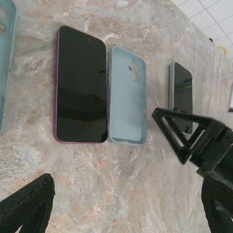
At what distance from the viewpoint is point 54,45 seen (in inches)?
9.36

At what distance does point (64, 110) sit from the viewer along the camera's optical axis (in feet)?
0.726

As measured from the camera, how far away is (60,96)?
8.69 inches

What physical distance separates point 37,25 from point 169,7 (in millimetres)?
349

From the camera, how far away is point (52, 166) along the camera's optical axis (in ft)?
0.687

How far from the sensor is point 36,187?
0.261ft

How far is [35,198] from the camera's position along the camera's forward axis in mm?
79

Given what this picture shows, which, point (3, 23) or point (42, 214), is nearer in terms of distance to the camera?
point (42, 214)

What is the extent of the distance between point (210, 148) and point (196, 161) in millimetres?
27

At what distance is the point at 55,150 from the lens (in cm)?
21.4

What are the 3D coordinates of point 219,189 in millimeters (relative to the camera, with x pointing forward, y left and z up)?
(76, -43, -30)

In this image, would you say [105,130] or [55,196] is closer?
[55,196]

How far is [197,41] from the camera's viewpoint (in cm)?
52.3

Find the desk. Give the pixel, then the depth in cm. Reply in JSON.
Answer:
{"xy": [117, 195], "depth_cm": 25.6}

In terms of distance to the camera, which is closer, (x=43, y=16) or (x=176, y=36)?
(x=43, y=16)

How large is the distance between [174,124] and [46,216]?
0.260 m

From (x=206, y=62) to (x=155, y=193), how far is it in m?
0.410

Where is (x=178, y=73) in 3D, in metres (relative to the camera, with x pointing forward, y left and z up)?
(0.393, -0.131, 0.091)
